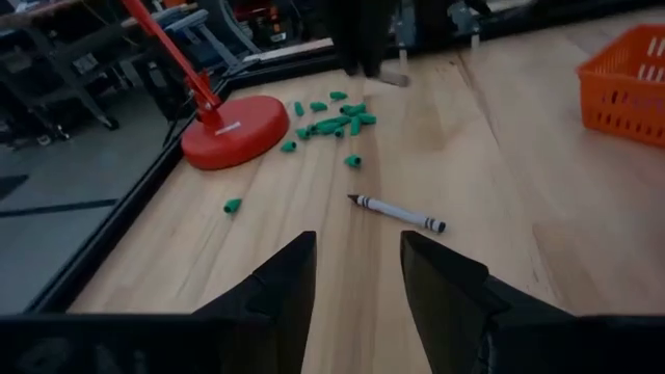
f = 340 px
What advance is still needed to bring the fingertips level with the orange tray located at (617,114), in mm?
~188 millimetres
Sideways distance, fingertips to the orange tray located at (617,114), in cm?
22.6 centimetres to the right
